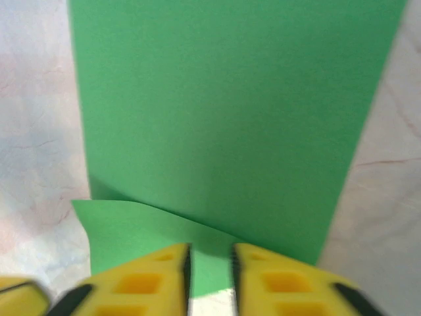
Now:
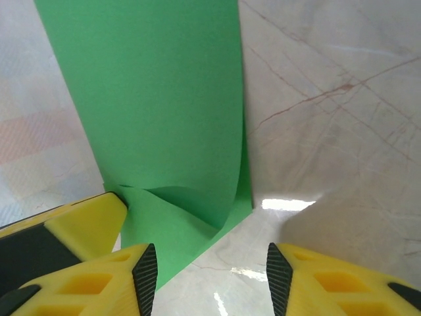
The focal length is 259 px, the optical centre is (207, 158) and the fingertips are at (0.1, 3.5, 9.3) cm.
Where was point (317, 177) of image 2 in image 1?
[405, 242]
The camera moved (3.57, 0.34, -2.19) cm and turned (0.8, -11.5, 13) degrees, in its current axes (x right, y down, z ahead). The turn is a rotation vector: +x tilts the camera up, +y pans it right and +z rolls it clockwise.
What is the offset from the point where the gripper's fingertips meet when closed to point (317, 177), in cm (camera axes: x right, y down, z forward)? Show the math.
In image 1: (405, 242)
Lens distortion: small
Corrected for the turn = (405, 242) rotated by (-0.8, 11.5, -13) degrees = (524, 201)
Parallax in x = 524 - 317 = 207 px
Pixels from centre = 524 - 207 = 317 px
Depth = (focal length × move right - pixels from centre × move ahead) / parallax = (259 × 3.57 - 317 × (-2.19)) / 207 = (924.63 - (-694.23)) / 207 = 1618.86 / 207 = 7.8 cm
Right of the camera = (x - centre x) × depth / focal length = (317 - 207) × 7.8 / 259 = 3.3 cm
Down from the camera = (y - centre y) × depth / focal length = (177 - 158) × 7.8 / 259 = 0.6 cm
Offset = (right, down, depth) - fingertips = (3.3, 0.6, 7.8) - (0.1, 3.5, 9.3) = (3.2, -2.9, -1.5) cm
Would closing now pinch that exact spot? no
